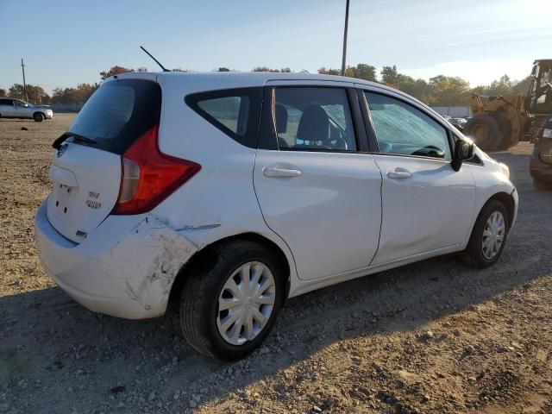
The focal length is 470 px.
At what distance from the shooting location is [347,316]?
3.50m

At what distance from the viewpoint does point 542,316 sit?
3.52m

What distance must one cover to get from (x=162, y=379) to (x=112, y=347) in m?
0.53

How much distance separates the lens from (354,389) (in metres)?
2.61

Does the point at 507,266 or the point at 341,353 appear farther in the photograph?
the point at 507,266

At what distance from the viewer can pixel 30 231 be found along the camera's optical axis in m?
5.21

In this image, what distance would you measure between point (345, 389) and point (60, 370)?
1.66 metres

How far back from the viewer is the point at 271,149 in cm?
287

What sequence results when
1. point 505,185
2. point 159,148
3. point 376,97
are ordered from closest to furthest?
point 159,148 < point 376,97 < point 505,185

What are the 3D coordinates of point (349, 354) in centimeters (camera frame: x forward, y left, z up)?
(297, -47, -94)

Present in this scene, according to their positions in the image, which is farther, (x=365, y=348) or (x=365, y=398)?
(x=365, y=348)

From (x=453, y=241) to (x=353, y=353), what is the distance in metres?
1.67

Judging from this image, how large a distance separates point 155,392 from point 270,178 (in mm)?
1366

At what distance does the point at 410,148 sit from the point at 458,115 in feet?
263

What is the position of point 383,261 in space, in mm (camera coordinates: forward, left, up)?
(3574, -820, -418)

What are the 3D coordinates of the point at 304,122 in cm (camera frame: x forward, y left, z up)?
(322, -19, 58)

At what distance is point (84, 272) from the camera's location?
2564 mm

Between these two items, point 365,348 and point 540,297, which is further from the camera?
point 540,297

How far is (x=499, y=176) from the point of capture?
4.48m

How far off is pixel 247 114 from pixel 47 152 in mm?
11733

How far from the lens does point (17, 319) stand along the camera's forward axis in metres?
3.31

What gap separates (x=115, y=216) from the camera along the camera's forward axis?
251 centimetres

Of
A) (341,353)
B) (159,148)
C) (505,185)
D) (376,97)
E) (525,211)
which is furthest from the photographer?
(525,211)
